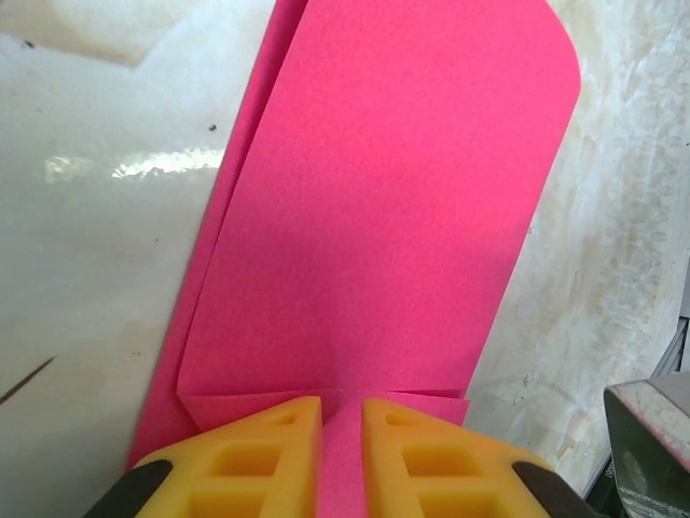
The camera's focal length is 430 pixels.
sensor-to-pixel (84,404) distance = 6.2 cm.
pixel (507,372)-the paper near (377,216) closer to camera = The paper near (377,216).
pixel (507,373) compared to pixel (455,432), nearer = Pixel (455,432).
